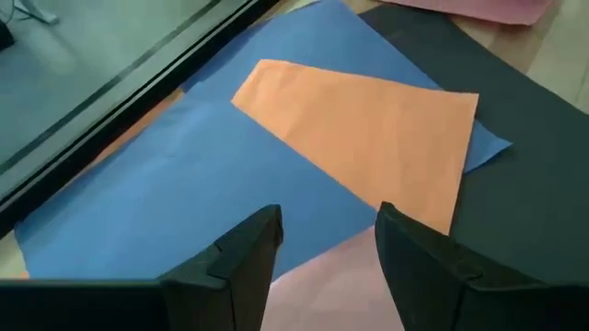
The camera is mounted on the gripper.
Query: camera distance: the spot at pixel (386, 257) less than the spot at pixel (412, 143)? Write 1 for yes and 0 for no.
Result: 1
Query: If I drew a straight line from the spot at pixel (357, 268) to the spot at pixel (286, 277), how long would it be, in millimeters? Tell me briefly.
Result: Around 53 millimetres.
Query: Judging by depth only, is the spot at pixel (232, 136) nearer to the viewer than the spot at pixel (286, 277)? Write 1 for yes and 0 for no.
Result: 0
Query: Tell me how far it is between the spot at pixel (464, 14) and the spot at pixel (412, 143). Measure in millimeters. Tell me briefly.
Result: Around 190 millimetres, point to point.
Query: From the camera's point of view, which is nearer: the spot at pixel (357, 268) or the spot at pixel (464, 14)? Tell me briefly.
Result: The spot at pixel (357, 268), I think.
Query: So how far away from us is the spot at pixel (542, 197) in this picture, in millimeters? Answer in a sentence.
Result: The depth is 226 millimetres.
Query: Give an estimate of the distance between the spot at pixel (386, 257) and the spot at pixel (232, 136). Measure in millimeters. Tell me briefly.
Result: Straight line: 240 millimetres.
